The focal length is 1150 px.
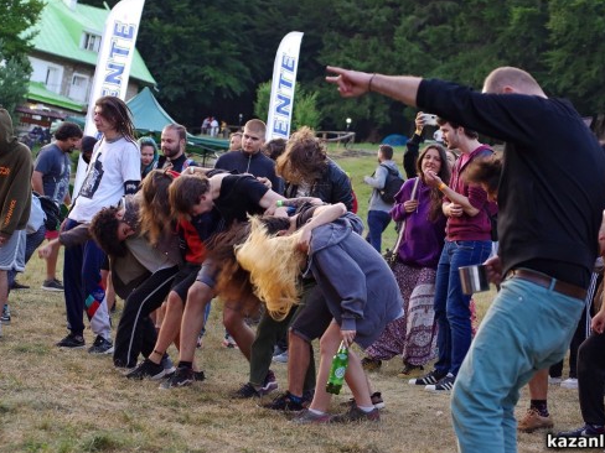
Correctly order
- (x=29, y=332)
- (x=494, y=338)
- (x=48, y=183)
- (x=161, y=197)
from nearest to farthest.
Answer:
(x=494, y=338)
(x=161, y=197)
(x=29, y=332)
(x=48, y=183)

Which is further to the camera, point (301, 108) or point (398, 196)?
point (301, 108)

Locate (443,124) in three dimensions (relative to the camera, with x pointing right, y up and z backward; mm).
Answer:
(1034, 752, -8407)

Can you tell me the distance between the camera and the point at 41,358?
347 inches

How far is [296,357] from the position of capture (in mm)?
7565

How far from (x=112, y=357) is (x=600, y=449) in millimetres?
4128

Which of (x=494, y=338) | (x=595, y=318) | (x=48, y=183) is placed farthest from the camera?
(x=48, y=183)

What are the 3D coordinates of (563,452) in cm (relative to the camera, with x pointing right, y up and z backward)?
(154, -134, -677)

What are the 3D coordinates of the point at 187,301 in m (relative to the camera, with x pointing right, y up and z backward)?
(-0.81, -0.53, -8.11)

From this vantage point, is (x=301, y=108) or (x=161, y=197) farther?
(x=301, y=108)

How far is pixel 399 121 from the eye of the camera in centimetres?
6547

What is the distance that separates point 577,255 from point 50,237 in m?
9.54

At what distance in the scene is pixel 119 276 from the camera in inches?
362

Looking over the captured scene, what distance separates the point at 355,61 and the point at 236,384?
57.5 metres

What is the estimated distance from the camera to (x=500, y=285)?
493 centimetres

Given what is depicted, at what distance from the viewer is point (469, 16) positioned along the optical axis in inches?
2508

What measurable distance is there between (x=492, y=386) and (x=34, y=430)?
8.95 ft

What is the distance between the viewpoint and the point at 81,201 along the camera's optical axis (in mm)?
9418

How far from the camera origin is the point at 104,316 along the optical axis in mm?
9640

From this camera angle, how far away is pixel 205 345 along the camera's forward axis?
10.6 m

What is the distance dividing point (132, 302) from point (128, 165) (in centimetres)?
124

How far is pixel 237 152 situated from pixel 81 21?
55.3 m
